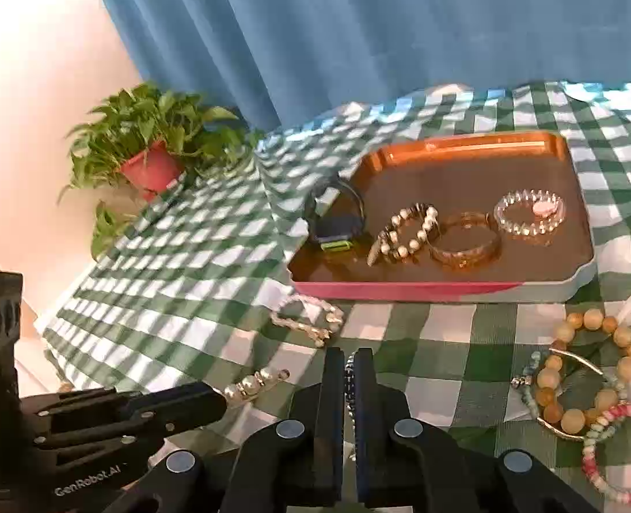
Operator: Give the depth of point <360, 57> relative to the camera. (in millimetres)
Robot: Point <360, 57> sits about 573 mm away.
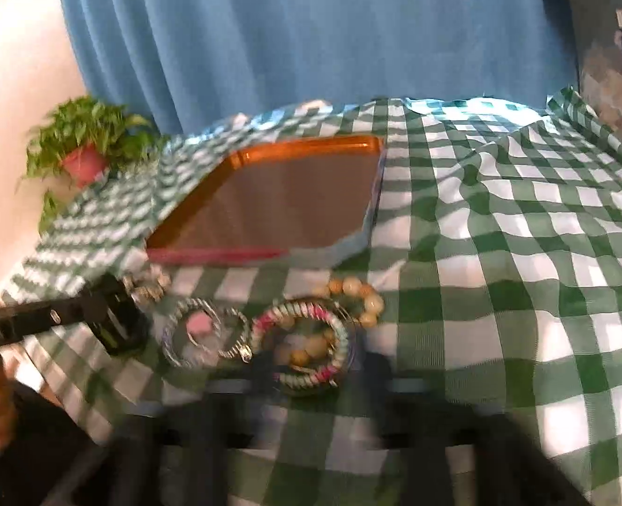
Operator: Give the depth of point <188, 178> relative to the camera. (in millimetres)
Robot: Point <188, 178> sits about 458 mm away.
